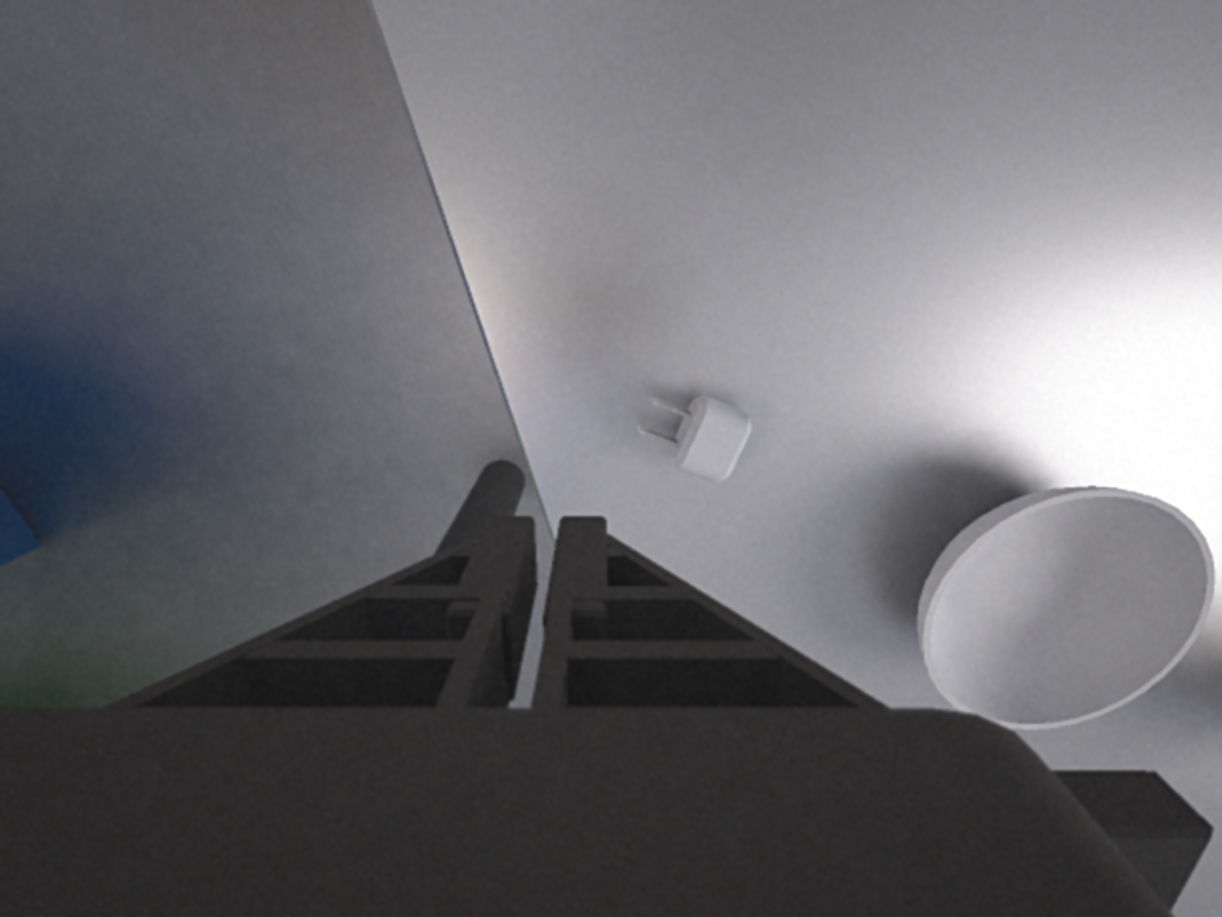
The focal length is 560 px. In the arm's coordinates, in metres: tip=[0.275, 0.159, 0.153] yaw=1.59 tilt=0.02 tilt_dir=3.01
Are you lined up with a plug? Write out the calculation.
Plug: at (705, 438)
Spot straight below the gripper: (581, 382)
Offset right in the image ≈ 0.048 m
Offset up in the image ≈ -0.017 m
Image right, in the arm's axes = (cos(yaw), sin(yaw)) = (cos(1.59), sin(1.59)) = (-0.019, 1.000)
Image up, in the arm's axes = (-sin(yaw), cos(yaw)) = (-1.000, -0.019)
Move = offset right * image right + offset up * image up = 0.048 * (-0.019, 1.000) + (-0.017) * (-1.000, -0.019) = (0.016, 0.048) m
Goal = tip + move = (0.275, 0.159) + (0.016, 0.048) = (0.291, 0.207) m
Distance to move = sqrt(0.016^2 + 0.048^2) = 0.051 m
Lined up (within 0.02 m)? 0.051 >= 0.02, so no
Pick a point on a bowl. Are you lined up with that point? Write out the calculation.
Bowl: at (1064, 604)
Spot straight below the gripper: (581, 382)
Offset right in the image ≈ 0.222 m
Offset up in the image ≈ -0.103 m
Image right, in the arm's axes = (cos(yaw), sin(yaw)) = (cos(1.59), sin(1.59)) = (-0.019, 1.000)
Image up, in the arm's axes = (-sin(yaw), cos(yaw)) = (-1.000, -0.019)
Move = offset right * image right + offset up * image up = 0.222 * (-0.019, 1.000) + (-0.103) * (-1.000, -0.019) = (0.099, 0.224) m
Goal = tip + move = (0.275, 0.159) + (0.099, 0.224) = (0.374, 0.383) m
Distance to move = sqrt(0.099^2 + 0.224^2) = 0.245 m
Lined up (within 0.02 m)? 0.245 >= 0.02, so no
